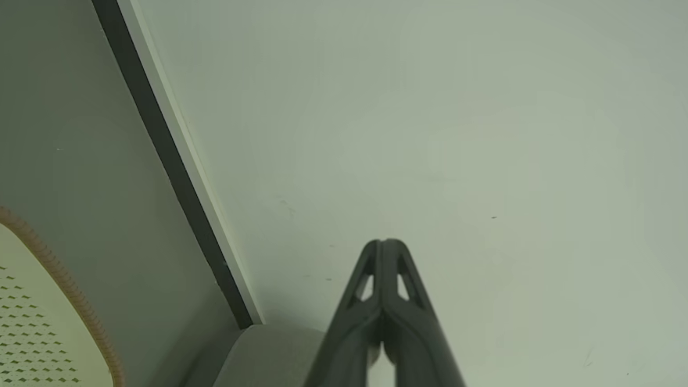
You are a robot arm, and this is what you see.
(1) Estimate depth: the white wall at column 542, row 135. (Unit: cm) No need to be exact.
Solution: About 59 centimeters.
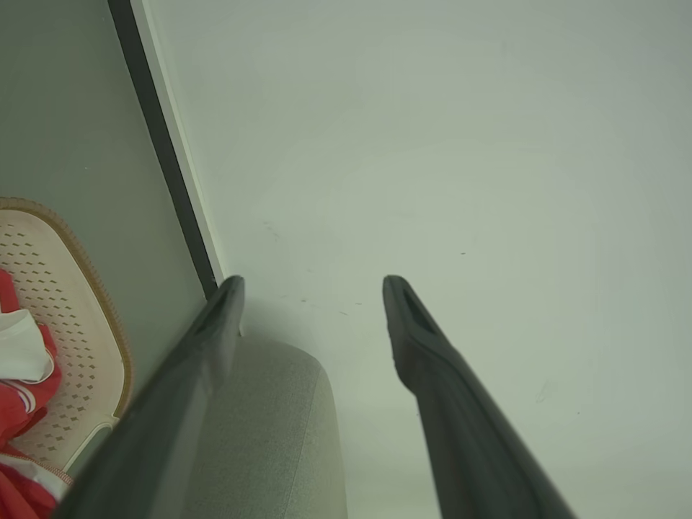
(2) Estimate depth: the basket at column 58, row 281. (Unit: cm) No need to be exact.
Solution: About 35 centimeters.
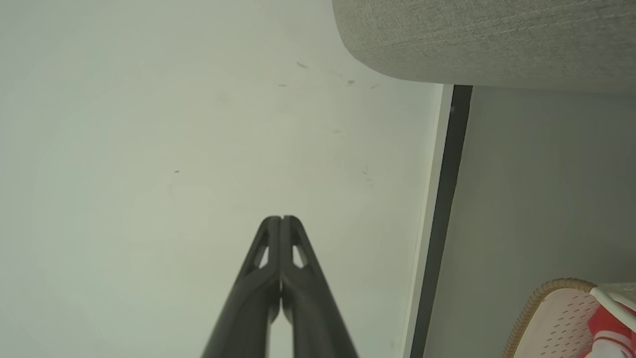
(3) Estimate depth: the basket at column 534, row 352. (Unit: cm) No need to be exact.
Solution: About 42 centimeters.
